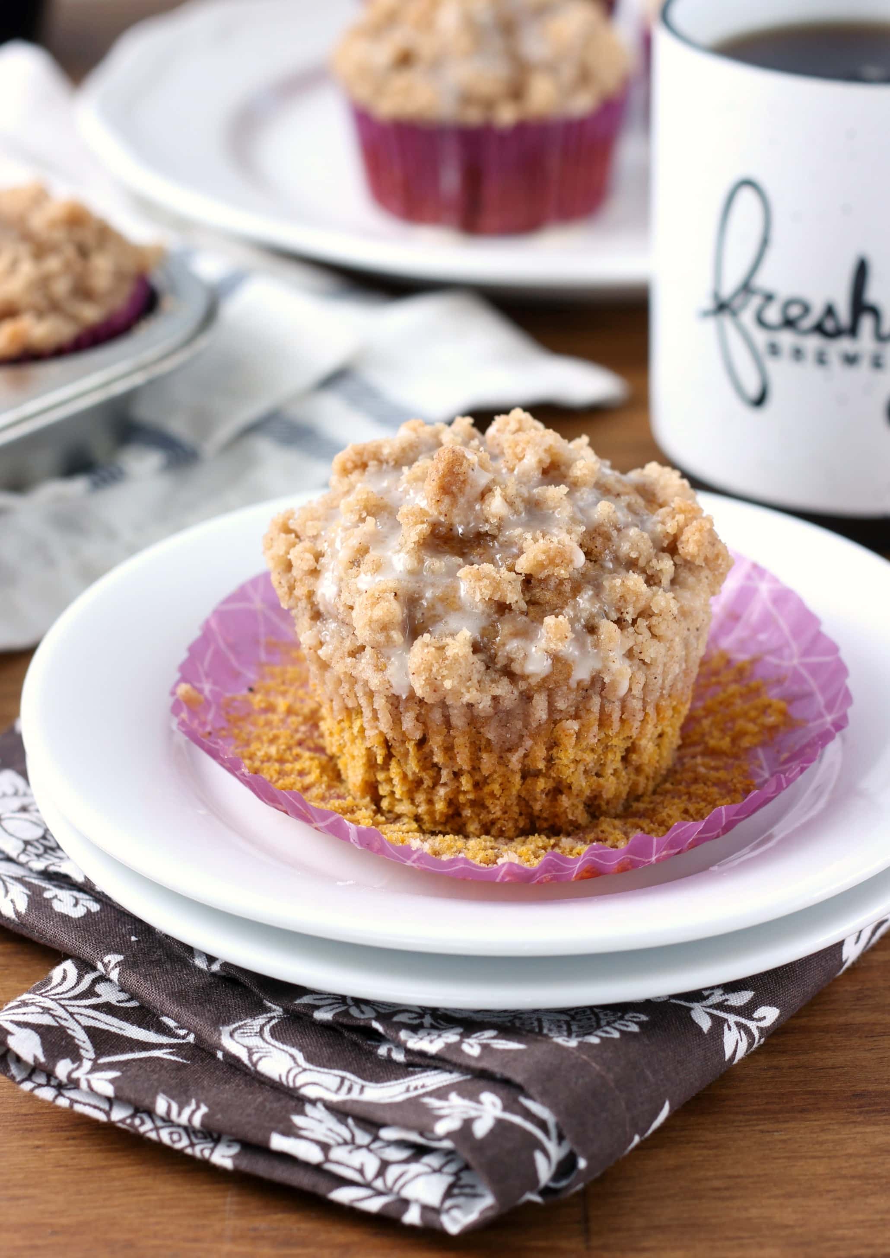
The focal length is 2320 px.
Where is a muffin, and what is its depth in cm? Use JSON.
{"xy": [498, 621], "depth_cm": 34.5}
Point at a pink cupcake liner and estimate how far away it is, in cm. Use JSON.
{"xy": [735, 632], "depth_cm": 39.5}
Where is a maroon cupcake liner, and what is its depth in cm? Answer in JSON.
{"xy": [492, 170], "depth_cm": 58.1}
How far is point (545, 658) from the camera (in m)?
0.341
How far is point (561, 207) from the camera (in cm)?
60.0
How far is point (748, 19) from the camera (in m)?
0.452
